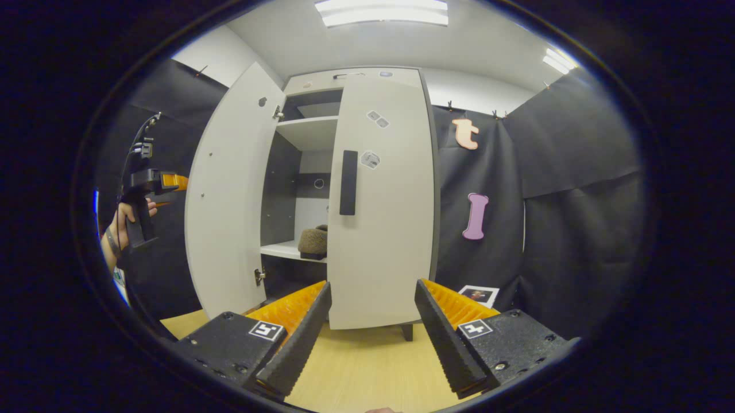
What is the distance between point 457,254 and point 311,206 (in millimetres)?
829

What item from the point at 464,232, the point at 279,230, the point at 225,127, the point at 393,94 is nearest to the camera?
the point at 225,127

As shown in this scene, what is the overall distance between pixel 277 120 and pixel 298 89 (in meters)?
0.167

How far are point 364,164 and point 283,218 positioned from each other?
1.393ft

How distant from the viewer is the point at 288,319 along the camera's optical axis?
0.086 metres

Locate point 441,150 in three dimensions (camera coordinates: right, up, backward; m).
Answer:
(0.433, 0.408, -0.985)

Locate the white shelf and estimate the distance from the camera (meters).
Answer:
(287,251), 0.466 meters

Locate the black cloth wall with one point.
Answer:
(575, 200)

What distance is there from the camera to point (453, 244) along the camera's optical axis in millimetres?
947

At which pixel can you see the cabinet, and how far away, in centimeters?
(368, 200), 38.0 centimeters

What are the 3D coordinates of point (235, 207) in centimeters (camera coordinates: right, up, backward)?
(-33.1, 0.8, -37.4)

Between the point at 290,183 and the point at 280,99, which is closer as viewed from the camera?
the point at 280,99

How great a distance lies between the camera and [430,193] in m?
0.408

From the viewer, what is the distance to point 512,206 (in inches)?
34.71

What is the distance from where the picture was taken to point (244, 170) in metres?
0.399

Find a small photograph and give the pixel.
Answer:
[478,295]

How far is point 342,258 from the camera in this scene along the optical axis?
0.360 m

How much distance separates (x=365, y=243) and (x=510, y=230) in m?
1.011

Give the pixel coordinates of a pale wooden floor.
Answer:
[368,367]

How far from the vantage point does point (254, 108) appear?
0.368m

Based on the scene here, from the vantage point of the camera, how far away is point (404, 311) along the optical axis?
14.63 inches

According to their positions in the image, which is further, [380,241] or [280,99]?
[280,99]
